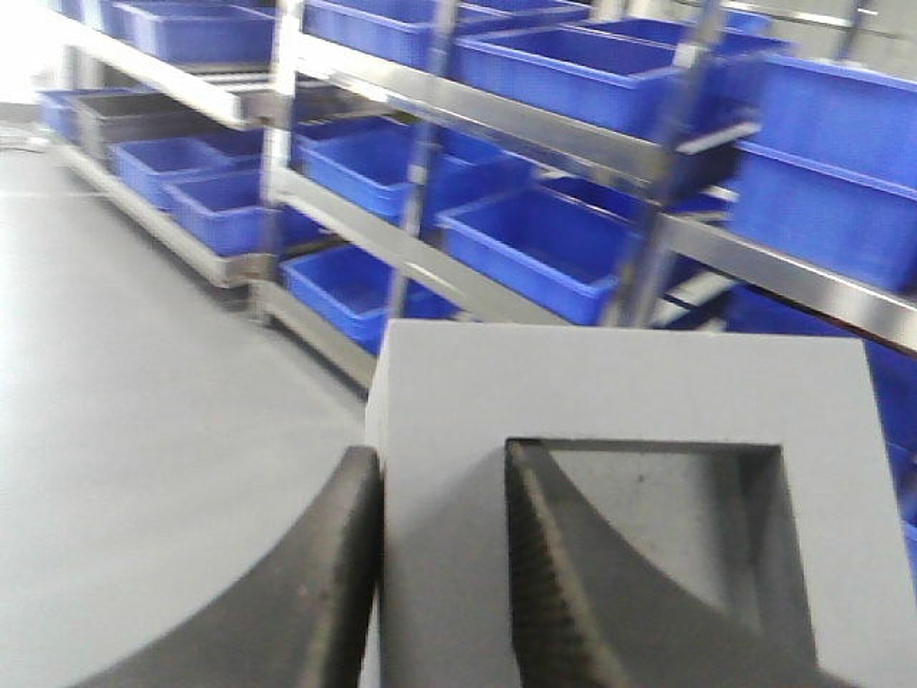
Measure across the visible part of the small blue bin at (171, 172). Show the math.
Physical size ≈ 46.3 cm
Opposite edges: (118, 177), (231, 168)
Size in the image = sqrt((231 - 118)^2 + (177 - 168)^2) = 113 px
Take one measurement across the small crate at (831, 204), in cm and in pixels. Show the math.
Physical size ≈ 15.7 cm
Opposite edges: (815, 263), (841, 169)
Size in the image = sqrt((841 - 815)^2 + (263 - 169)^2) = 98 px
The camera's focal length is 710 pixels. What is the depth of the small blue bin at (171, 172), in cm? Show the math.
Depth = focal length * physical size / size in the image = 710 * 46.3 / 113 = 290.9 cm
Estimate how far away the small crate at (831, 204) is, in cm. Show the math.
Depth = focal length * physical size / size in the image = 710 * 15.7 / 98 = 113.7 cm
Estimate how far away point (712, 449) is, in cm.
12.8
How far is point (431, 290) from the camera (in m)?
1.849
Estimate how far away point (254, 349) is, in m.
2.357
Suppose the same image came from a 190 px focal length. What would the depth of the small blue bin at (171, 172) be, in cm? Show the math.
Depth = focal length * physical size / size in the image = 190 * 46.3 / 113 = 77.8 cm
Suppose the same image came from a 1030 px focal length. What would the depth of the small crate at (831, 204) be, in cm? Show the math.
Depth = focal length * physical size / size in the image = 1030 * 15.7 / 98 = 165.0 cm
